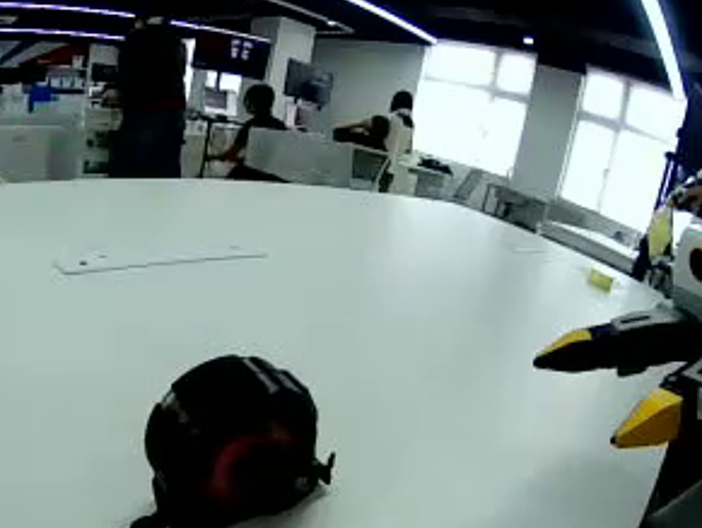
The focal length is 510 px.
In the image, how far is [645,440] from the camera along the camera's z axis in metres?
0.244

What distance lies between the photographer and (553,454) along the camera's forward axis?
15.41 inches

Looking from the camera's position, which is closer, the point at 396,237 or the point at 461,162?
the point at 396,237

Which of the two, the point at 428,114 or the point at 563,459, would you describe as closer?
the point at 563,459

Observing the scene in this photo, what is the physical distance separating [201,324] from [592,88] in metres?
6.377

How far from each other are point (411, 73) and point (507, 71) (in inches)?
54.88

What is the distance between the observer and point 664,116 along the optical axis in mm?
4982

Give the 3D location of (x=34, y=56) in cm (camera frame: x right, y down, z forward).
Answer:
(-403.2, -307.6, 556.0)

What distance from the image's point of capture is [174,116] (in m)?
2.891

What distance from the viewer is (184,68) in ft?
9.390

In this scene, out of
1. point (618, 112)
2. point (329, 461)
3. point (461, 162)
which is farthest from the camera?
point (461, 162)

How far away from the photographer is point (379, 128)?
4.272 m

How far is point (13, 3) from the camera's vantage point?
489.5cm

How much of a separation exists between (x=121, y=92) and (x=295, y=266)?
8.470 feet

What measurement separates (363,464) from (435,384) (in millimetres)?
161

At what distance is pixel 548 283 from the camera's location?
111.3cm

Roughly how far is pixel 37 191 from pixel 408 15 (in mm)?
6446

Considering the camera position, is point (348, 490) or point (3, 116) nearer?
point (348, 490)

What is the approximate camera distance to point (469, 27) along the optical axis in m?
6.208

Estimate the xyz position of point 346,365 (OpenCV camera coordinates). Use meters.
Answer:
(-0.004, 0.091, 0.453)

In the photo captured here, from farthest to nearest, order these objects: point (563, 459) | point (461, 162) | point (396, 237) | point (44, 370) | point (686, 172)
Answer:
point (461, 162) → point (686, 172) → point (396, 237) → point (563, 459) → point (44, 370)

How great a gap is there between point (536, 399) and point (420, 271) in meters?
0.410

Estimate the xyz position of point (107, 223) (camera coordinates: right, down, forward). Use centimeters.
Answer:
(-37.3, -7.7, 73.2)
